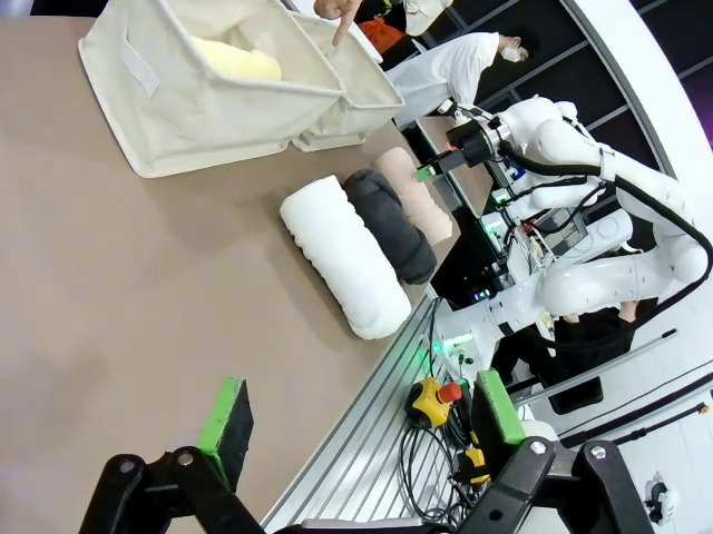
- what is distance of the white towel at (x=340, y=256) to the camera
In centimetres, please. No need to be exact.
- Looks like 48 centimetres.
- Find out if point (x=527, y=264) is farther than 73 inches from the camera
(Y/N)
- Y
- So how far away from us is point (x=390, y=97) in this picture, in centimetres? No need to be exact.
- I'd estimate 79 centimetres.
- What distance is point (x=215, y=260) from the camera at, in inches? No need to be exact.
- Its depth is about 16 inches.
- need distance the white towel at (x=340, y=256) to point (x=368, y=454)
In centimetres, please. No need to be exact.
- Somewhere around 37 centimetres.
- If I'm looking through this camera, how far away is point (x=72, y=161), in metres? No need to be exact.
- Roughly 0.30 metres from the viewpoint.
